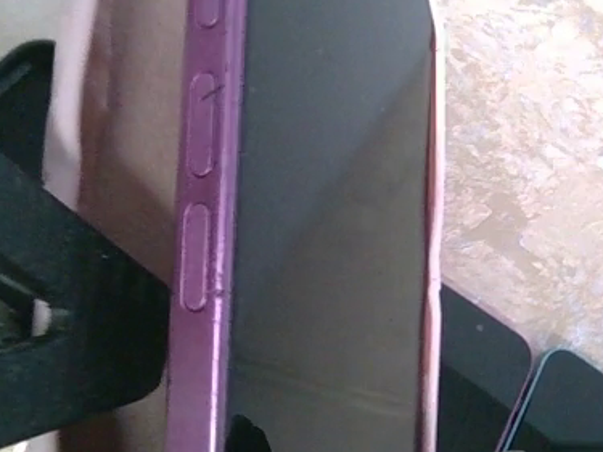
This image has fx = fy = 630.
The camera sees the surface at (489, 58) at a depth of 31.4 centimeters.
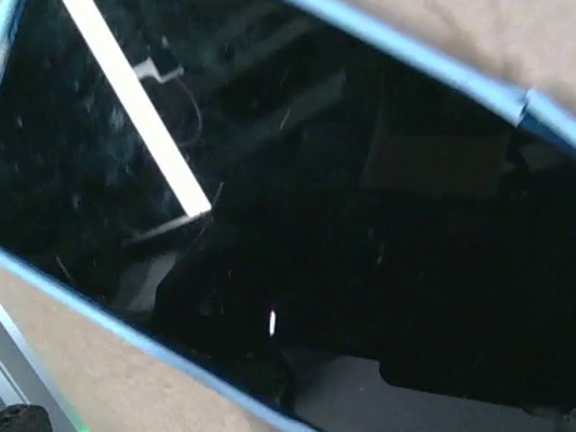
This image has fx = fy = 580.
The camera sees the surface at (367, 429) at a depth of 11.3 centimeters.
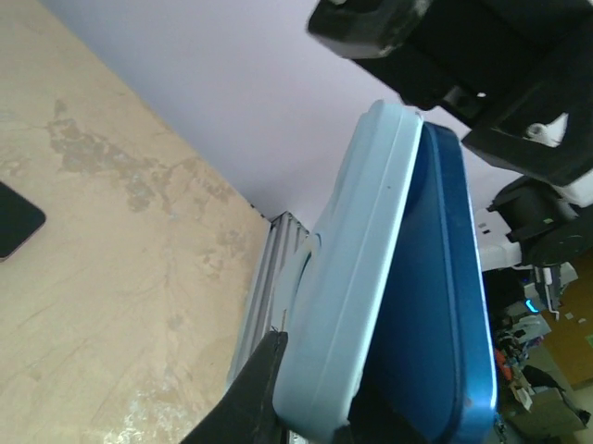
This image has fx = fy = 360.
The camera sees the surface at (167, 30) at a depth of 60.9 centimeters.
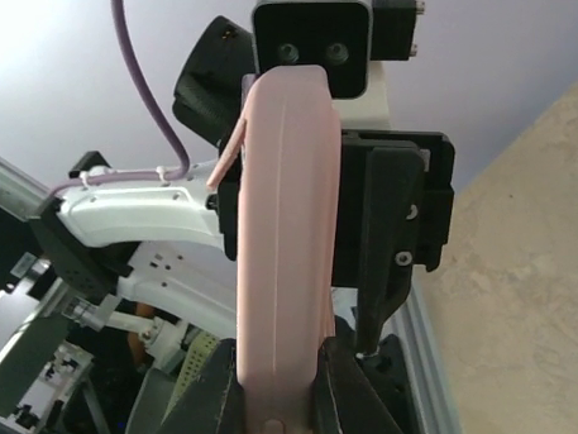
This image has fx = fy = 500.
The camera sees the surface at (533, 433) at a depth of 41.9 centimeters.
